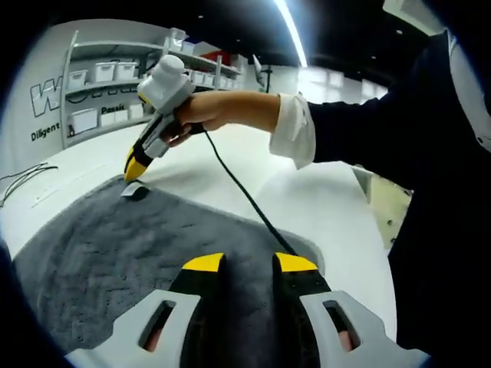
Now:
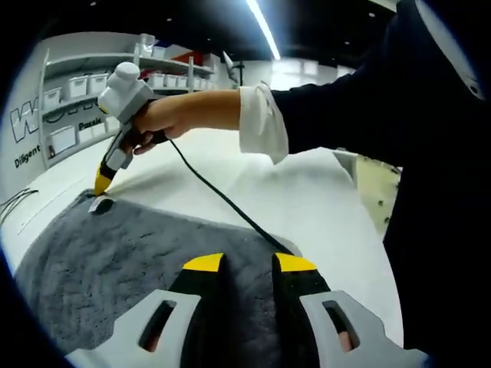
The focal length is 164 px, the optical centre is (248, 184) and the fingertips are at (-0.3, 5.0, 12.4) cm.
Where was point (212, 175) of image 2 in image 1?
[239, 173]
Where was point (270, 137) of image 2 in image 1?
[301, 145]
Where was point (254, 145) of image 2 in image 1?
[285, 149]
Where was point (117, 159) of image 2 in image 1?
[156, 148]
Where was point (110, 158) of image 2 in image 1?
[150, 146]
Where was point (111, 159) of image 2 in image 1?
[150, 147]
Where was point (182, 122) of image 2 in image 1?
[222, 117]
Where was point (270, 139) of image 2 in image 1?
[301, 146]
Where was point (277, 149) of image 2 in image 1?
[305, 156]
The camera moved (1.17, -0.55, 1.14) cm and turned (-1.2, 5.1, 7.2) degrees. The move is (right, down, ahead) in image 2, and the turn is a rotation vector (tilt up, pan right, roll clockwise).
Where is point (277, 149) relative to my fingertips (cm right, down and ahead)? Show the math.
Match in image 1: (305, 156)
Lens distortion: small
With the camera's turn undone = (305, 156) rotated by (1.2, -5.1, -7.2) degrees = (285, 147)
Parallax in x = 285 - 277 = 8 px, too small to triangulate
Depth by eye ≈ 23.3 cm
Right of the camera ≈ 4.3 cm
Down from the camera ≈ -5.2 cm
From the fingertips = (right, down, depth) - fingertips = (4.3, -5.2, 23.3) - (-0.3, 5.0, 12.4) = (4.6, -10.2, 10.9) cm
Between the fingers? no
